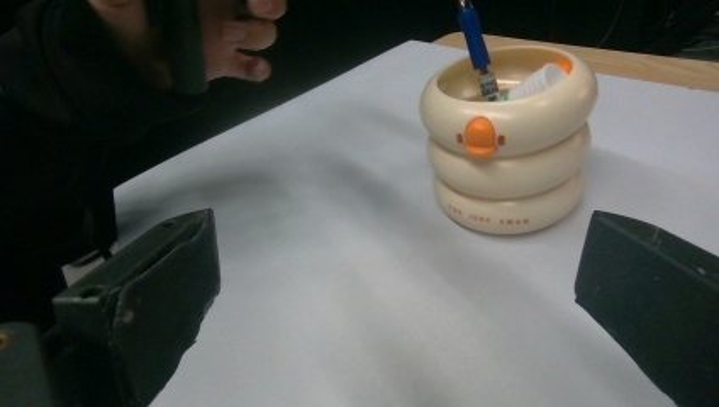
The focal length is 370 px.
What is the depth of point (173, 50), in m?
0.239
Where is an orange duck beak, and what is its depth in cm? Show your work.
Position in the image: (479, 138)
Edges: (481, 117), (481, 155)
Size in the image = 155 - 117 = 38 px
Physical size ~ 2.0 cm
Depth = focal length * physical size / size in the image = 370 * 2.0 / 38 = 19.5 cm
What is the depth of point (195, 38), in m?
0.237
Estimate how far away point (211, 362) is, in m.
0.241
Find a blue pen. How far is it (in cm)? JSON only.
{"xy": [475, 38], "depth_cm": 23.1}
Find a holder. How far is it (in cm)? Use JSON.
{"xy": [511, 143], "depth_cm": 19.9}
